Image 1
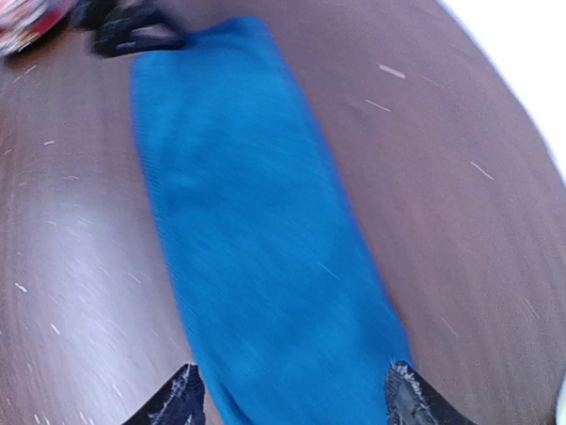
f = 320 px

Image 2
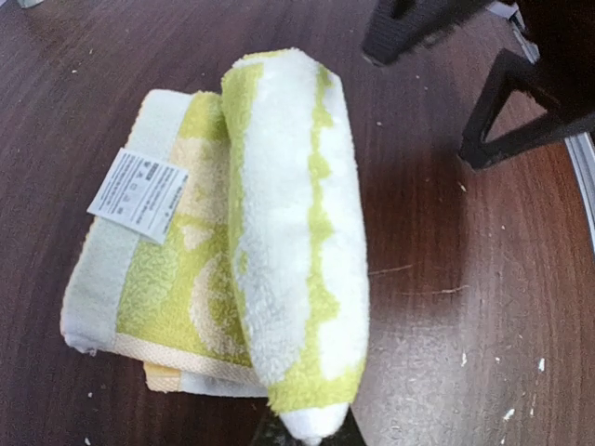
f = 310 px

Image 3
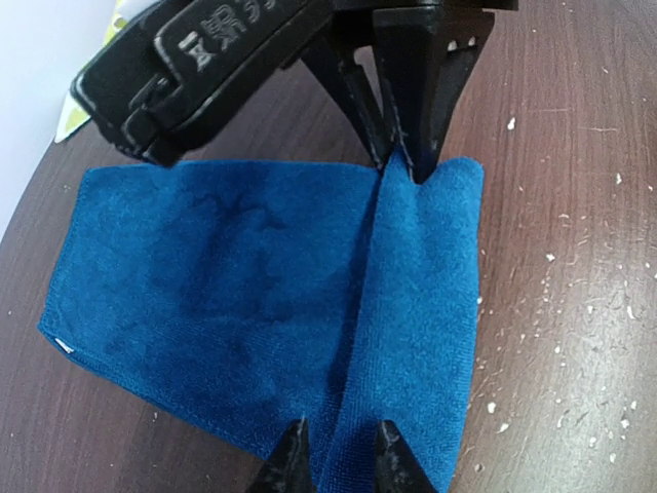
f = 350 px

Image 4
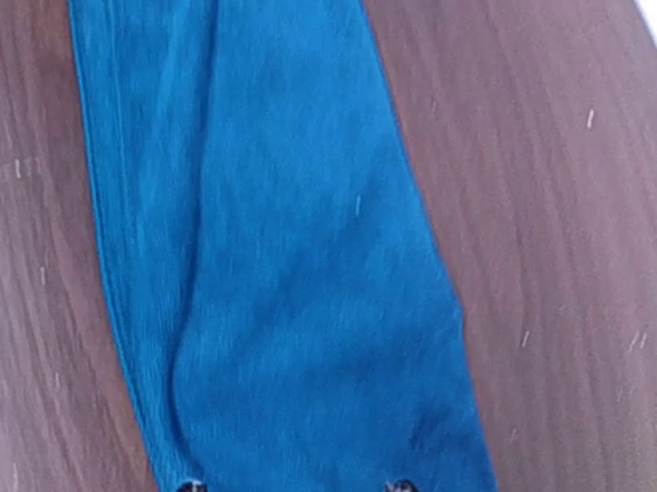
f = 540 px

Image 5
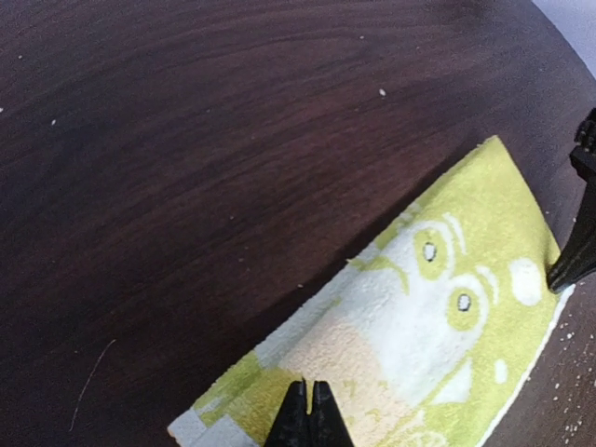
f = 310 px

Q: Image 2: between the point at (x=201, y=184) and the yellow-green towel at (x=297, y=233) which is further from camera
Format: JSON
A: {"estimate": "point at (x=201, y=184)"}
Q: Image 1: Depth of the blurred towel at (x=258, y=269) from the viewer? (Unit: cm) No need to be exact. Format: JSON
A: {"estimate_cm": 23}
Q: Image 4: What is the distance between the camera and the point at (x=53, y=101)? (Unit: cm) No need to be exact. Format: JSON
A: {"estimate_cm": 21}
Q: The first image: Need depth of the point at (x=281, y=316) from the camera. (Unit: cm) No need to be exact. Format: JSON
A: {"estimate_cm": 22}
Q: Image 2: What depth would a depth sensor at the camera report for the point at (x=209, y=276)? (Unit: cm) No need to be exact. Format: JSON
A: {"estimate_cm": 10}
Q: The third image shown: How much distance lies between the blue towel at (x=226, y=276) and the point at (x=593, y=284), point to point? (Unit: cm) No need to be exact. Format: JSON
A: {"estimate_cm": 17}
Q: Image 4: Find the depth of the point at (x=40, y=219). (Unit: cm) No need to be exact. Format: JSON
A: {"estimate_cm": 20}
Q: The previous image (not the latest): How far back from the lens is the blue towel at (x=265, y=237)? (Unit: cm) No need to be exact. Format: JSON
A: {"estimate_cm": 22}
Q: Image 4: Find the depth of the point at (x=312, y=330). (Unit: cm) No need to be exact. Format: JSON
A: {"estimate_cm": 22}
